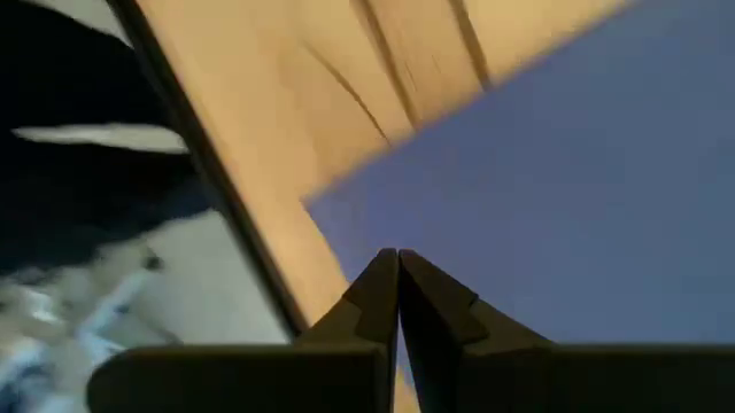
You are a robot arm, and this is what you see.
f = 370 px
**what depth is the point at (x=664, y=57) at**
Around 11.3 cm.

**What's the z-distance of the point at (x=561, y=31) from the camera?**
Around 12.6 cm.

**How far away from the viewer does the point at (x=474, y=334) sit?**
Around 6.1 cm.

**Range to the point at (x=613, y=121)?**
Around 12.1 cm.

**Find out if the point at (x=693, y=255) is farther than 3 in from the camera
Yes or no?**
Yes.

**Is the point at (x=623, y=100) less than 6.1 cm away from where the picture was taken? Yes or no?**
No.

